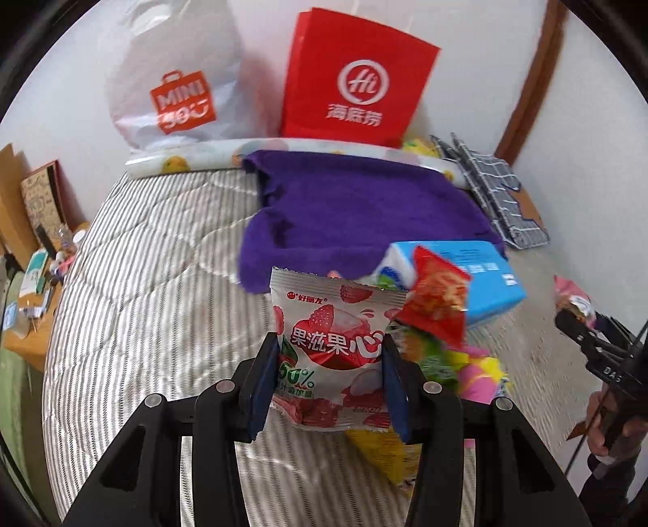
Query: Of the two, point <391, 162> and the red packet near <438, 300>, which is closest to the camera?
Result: the red packet near <438, 300>
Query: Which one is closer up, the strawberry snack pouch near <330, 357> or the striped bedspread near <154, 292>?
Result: the strawberry snack pouch
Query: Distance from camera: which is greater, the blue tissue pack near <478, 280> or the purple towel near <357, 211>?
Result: the purple towel
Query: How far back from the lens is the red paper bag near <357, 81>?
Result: around 31.6 cm
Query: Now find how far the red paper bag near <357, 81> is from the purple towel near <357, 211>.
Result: around 23.4 cm
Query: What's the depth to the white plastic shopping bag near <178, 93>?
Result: around 22.9 cm
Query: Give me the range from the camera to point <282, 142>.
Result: around 32.8 cm
